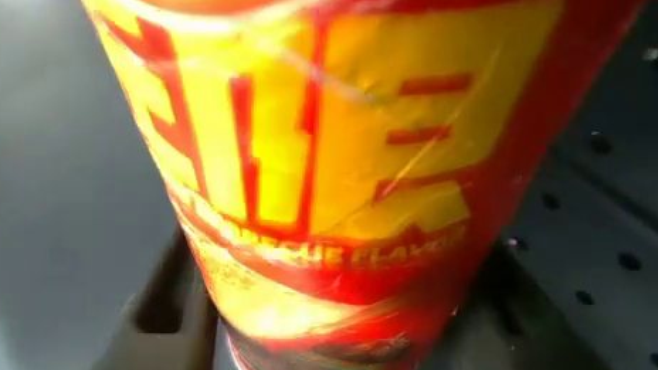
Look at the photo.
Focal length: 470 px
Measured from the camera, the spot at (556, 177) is 0.135 meters away.
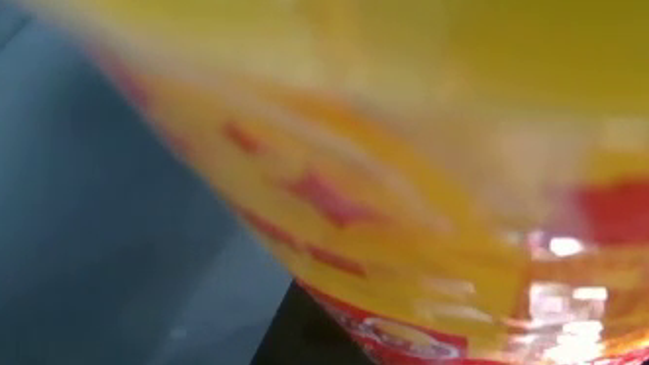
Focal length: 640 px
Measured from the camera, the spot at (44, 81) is 0.327 meters away.
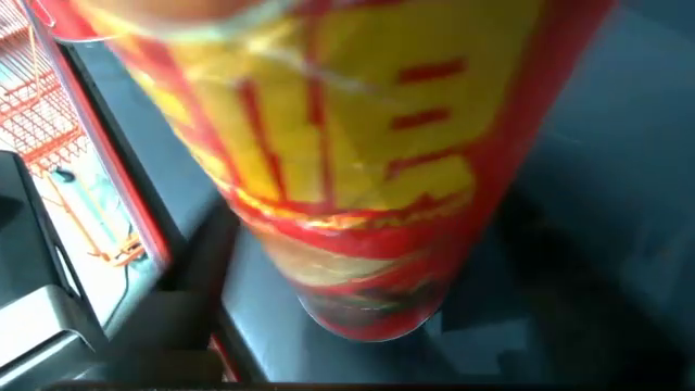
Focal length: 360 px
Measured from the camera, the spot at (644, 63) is 0.195 meters away.
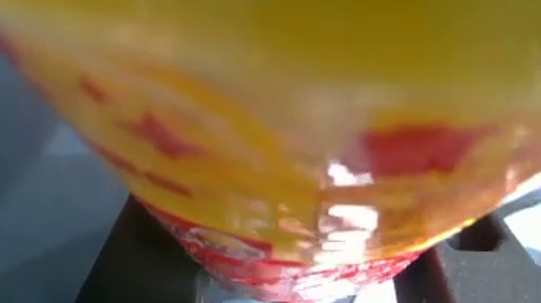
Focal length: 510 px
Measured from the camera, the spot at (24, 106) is 0.261 meters away.
